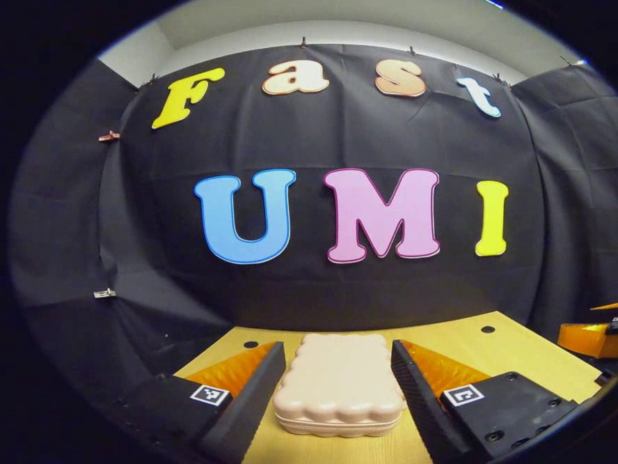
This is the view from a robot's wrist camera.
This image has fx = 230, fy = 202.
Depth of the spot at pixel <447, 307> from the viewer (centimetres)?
67.1 cm
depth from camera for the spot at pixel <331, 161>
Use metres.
0.665 m
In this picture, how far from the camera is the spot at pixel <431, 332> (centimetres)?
64.6 cm
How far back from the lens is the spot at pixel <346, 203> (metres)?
0.668 m
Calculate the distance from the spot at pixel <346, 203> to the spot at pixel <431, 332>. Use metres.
0.615 m
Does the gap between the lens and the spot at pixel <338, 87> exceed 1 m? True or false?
False
